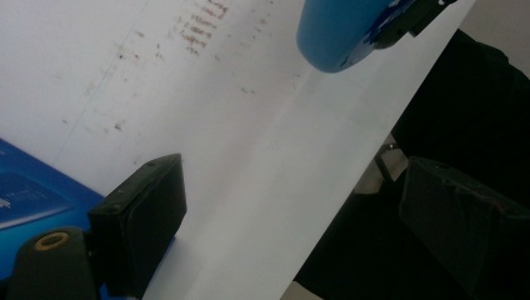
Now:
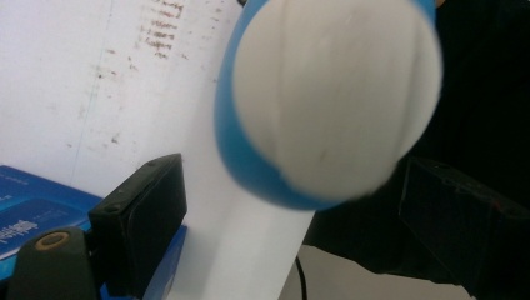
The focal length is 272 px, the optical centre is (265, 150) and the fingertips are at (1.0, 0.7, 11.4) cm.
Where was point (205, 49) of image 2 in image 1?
[240, 55]
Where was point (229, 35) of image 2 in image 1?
[267, 50]
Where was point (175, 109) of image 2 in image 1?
[193, 109]
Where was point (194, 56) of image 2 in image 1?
[227, 60]
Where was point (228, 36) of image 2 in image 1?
[265, 50]
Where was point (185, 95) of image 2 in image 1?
[208, 97]
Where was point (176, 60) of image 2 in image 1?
[208, 59]
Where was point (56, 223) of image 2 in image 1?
[33, 205]
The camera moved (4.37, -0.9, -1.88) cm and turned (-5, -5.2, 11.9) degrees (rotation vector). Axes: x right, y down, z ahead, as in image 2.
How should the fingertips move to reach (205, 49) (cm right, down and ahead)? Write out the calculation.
In image 1: (240, 55)
Lens distortion: small
Corrected for the turn = (240, 55) rotated by (5, 5.2, -11.9) degrees = (242, 33)
Disparity in x = 242 - 205 = 37 px
Pixels from centre = 242 - 265 = -23 px
Depth = (focal length · move right - pixels from centre · move ahead) / disparity = (272 · 4.37 - (-23) · (-1.88)) / 37 = (1188.64 - 43.24) / 37 = 1145.4 / 37 = 31.0 cm
Right of the camera = (x - centre x) · depth / focal length = (205 - 265) · 31.0 / 272 = -6.8 cm
Down from the camera = (y - centre y) · depth / focal length = (49 - 150) · 31.0 / 272 = -11.5 cm
From the fingertips = (right, down, depth) - fingertips = (-6.8, -11.5, 31.0) - (1.0, 0.7, 11.4) = (-7.8, -12.2, 19.6) cm
Would the fingertips close on that exact spot? no
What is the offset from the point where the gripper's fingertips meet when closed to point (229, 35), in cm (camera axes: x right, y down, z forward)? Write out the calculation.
In image 1: (267, 50)
Lens distortion: small
Corrected for the turn = (267, 50) rotated by (5, 5.2, -11.9) degrees = (268, 21)
Disparity in x = 268 - 229 = 39 px
Pixels from centre = 268 - 265 = 3 px
Depth = (focal length · move right - pixels from centre · move ahead) / disparity = (272 · 4.37 - 3 · (-1.88)) / 39 = (1188.64 - (-5.64)) / 39 = 1194.28 / 39 = 30.6 cm
Right of the camera = (x - centre x) · depth / focal length = (229 - 265) · 30.6 / 272 = -4.1 cm
Down from the camera = (y - centre y) · depth / focal length = (35 - 150) · 30.6 / 272 = -12.9 cm
From the fingertips = (right, down, depth) - fingertips = (-4.1, -12.9, 30.6) - (1.0, 0.7, 11.4) = (-5.1, -13.6, 19.2) cm
Would the fingertips close on that exact spot? no
